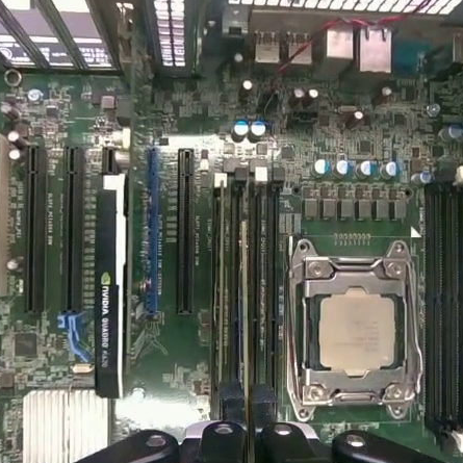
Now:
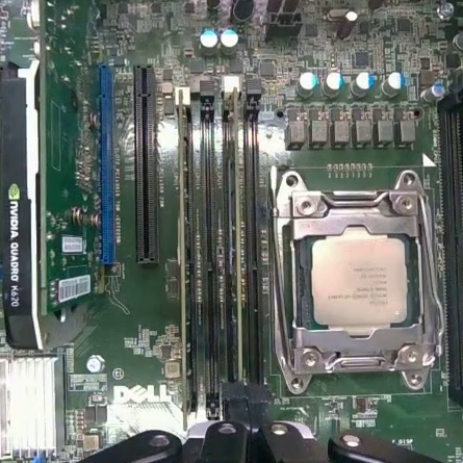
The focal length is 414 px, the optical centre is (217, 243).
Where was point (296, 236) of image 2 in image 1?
[307, 294]
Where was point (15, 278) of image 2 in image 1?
[105, 345]
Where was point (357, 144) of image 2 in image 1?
[359, 218]
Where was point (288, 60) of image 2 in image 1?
[305, 145]
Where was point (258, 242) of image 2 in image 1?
[276, 298]
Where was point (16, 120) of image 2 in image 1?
[107, 222]
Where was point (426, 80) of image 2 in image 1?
[415, 167]
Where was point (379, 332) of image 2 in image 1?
[371, 373]
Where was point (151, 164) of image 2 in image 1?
[190, 231]
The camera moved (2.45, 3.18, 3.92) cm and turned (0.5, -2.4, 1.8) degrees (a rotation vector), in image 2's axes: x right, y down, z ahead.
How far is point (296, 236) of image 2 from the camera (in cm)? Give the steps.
Match in image 1: (307, 294)
Lens distortion: small
With the camera's turn undone = (307, 294) rotated by (-0.5, 2.4, -1.8) degrees = (327, 295)
Shift in y = 295 − 236 = 59 px
Pixels from centre = 295 − 243 = 52 px
Depth = (focal length × move down − pixels from centre × move ahead) ÷ shift = (414 × 3.18 − 52 × 3.92) ÷ 59 = (1316.52 − 203.84) ÷ 59 = 1112.68 ÷ 59 = 18.9 cm
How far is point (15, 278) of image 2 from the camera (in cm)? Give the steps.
Match in image 1: (105, 345)
Lens distortion: small
With the camera's turn undone = (105, 345) rotated by (-0.5, 2.4, -1.8) degrees = (126, 351)
Shift in x = 126 − 15 = 111 px
Pixels from centre = 126 − 217 = -91 px
Depth = (focal length × move right − pixels from centre × move ahead) ÷ shift = (414 × 2.45 − (-91) × 3.92) ÷ 111 = (1014.3 − (-356.72)) ÷ 111 = 1371.02 ÷ 111 = 12.4 cm
